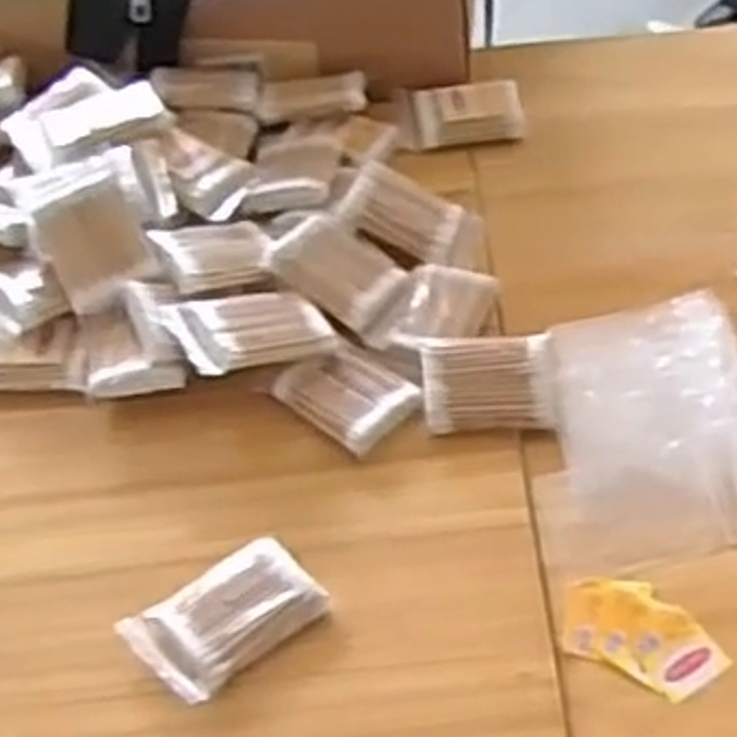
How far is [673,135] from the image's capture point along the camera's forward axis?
904mm

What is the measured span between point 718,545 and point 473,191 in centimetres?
33.1

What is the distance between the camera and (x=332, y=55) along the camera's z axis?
943 millimetres

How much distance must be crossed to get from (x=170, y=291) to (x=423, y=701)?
291 mm

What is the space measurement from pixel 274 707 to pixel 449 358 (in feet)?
0.750

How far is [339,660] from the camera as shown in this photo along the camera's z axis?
647mm

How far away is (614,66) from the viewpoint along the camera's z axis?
0.980m

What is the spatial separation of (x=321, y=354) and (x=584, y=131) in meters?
0.288

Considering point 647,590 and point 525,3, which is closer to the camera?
point 647,590

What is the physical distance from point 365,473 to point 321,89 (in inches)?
12.47

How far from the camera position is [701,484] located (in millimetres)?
690

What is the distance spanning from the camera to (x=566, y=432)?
0.727 metres

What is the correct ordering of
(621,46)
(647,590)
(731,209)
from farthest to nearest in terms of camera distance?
(621,46)
(731,209)
(647,590)

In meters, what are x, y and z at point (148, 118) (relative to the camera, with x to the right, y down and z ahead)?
(-0.141, -0.162, 0.849)

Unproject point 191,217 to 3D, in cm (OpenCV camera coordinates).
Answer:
(-11.1, -9.5, 82.8)

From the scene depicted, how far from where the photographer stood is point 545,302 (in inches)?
32.75

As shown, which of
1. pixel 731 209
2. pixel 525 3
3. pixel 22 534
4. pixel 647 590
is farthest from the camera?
pixel 525 3

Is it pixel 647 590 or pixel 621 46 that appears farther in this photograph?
pixel 621 46

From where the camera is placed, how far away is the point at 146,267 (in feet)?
2.556

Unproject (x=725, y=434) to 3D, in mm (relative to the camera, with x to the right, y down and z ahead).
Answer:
(201, 37, 702)

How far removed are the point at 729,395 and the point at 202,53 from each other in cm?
46.3

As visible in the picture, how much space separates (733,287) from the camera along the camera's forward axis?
2.628 feet

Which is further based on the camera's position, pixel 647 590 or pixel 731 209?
pixel 731 209
